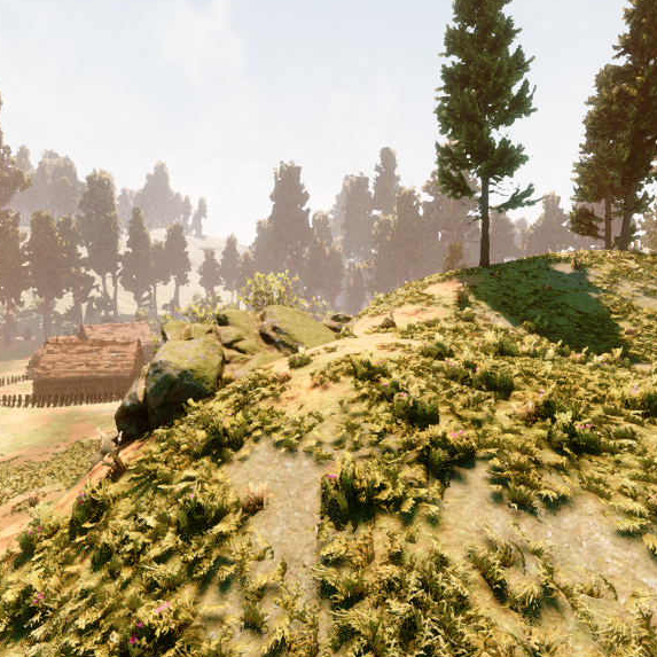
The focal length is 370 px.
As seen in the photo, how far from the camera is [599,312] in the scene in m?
13.9

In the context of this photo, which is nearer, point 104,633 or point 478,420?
point 104,633

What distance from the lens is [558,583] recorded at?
3.30 meters

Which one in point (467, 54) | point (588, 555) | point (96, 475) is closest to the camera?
point (588, 555)

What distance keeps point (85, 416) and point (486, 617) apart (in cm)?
4354

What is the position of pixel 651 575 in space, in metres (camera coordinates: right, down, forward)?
(2.73, 2.09, 3.27)

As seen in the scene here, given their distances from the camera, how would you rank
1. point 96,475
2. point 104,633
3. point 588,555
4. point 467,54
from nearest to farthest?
point 588,555 < point 104,633 < point 96,475 < point 467,54

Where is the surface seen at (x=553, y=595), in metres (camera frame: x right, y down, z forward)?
(1.87, 2.23, 3.19)

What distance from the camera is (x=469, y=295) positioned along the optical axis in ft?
51.0

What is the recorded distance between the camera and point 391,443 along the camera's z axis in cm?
499

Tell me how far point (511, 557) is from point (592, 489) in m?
1.31

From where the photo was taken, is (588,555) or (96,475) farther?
(96,475)

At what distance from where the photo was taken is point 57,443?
30678 mm

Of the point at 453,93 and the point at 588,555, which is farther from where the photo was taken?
the point at 453,93

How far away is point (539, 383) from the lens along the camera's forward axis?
20.9ft

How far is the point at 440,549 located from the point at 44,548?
6102 mm

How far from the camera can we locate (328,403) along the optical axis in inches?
246

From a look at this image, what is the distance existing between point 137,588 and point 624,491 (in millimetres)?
5386

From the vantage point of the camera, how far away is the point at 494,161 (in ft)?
58.9

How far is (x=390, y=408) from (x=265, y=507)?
7.71 ft

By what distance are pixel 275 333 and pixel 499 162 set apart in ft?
46.4

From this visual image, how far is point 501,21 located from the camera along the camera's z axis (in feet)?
59.2

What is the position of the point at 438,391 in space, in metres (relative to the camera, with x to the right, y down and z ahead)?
(1.81, 1.04, 6.18)
